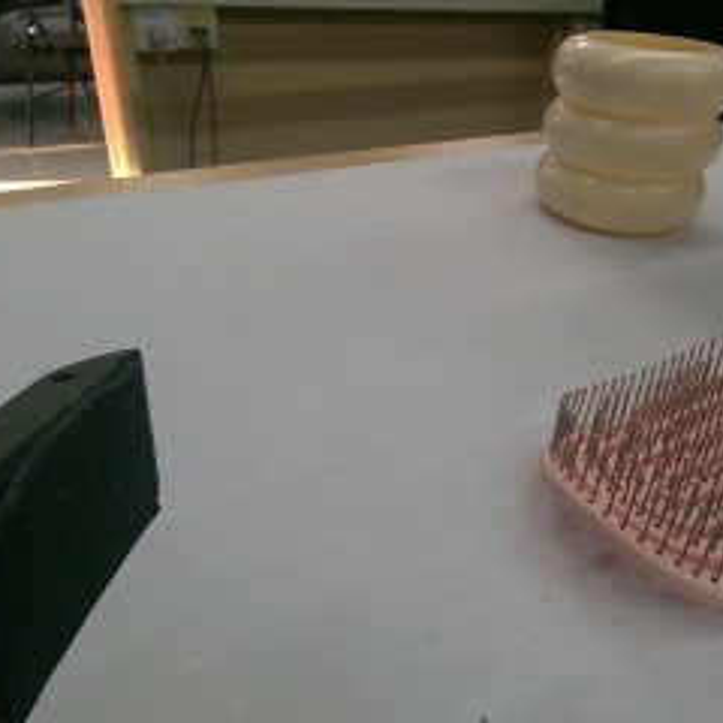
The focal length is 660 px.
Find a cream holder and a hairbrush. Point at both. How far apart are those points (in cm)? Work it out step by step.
Cream holder: at (649, 85), depth ≈ 33.5 cm
Hairbrush: at (670, 459), depth ≈ 21.3 cm
Offset across the image ≈ 17.8 cm
Depth offset = 33.5 - 21.3 = 12.2 cm
Total distance = √(offset across the image² + depth offset²) = √(17.8² + 12.2²) = 21.6 cm
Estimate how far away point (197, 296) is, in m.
0.305
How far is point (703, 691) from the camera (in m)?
0.154
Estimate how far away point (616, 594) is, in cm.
17.6
